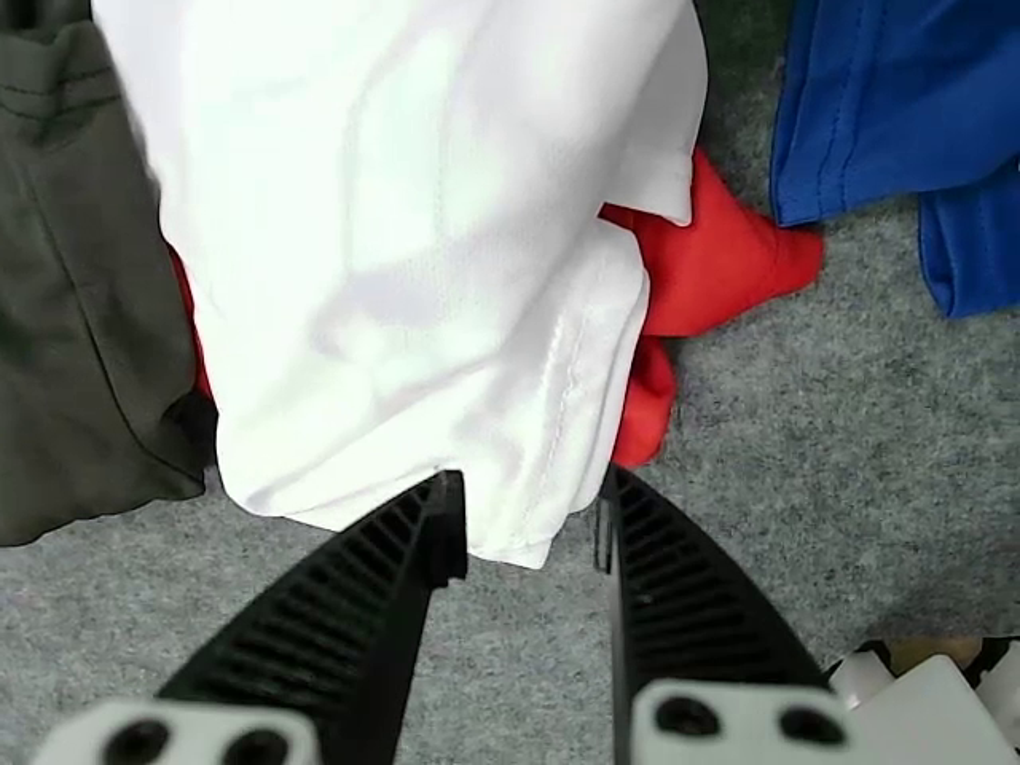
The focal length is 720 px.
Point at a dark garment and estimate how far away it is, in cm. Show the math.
Pixel: (98, 354)
Edges: (101, 513), (102, 40)
Apparent size = sqrt((102 - 101)^2 + (513 - 40)^2) = 473 px
Actual size ≈ 13.8 cm
Depth = focal length * actual size / apparent size = 720 * 13.8 / 473 = 21.0 cm
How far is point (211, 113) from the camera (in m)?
0.168
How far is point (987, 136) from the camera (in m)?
0.185
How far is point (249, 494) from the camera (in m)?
0.198
